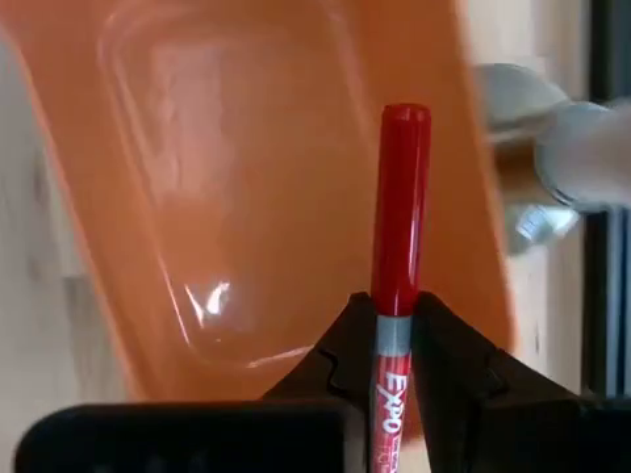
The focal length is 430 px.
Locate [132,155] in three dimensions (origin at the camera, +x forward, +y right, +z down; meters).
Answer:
(0.191, -0.078, -0.035)

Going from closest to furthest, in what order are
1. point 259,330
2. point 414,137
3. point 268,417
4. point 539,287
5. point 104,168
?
point 268,417
point 414,137
point 104,168
point 259,330
point 539,287

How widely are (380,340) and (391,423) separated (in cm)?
2.0

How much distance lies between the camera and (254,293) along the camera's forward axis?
0.205 m

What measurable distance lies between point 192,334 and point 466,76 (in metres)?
0.158

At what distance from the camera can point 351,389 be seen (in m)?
0.061

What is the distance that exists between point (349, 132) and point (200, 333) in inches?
4.58

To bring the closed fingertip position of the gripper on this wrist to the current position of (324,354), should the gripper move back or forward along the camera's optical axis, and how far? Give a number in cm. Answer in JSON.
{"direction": "back", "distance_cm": 3.5}

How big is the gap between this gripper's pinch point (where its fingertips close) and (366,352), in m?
0.037

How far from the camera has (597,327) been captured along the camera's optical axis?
232 mm

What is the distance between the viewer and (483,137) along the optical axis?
13.9 centimetres

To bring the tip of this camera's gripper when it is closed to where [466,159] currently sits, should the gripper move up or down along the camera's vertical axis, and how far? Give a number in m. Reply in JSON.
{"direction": "up", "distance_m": 0.046}

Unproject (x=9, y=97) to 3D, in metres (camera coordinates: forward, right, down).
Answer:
(0.186, -0.124, -0.057)

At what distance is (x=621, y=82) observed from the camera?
0.214 m

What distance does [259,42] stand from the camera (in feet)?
0.633

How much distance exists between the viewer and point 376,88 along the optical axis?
0.195m

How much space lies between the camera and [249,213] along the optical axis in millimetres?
201

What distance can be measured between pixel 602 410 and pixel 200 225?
183 millimetres

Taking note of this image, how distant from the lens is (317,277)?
0.208 metres

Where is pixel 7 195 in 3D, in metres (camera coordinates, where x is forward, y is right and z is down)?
(0.190, -0.128, -0.017)

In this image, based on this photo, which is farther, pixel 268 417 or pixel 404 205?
pixel 404 205

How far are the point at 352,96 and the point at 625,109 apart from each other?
113 mm

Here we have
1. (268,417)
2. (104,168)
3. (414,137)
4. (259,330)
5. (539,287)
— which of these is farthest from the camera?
(539,287)

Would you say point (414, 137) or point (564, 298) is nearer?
point (414, 137)

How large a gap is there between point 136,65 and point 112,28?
1.6 centimetres

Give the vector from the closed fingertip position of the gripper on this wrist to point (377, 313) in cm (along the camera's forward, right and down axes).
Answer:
(-1.6, -0.7, -0.2)

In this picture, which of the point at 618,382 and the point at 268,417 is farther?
the point at 618,382
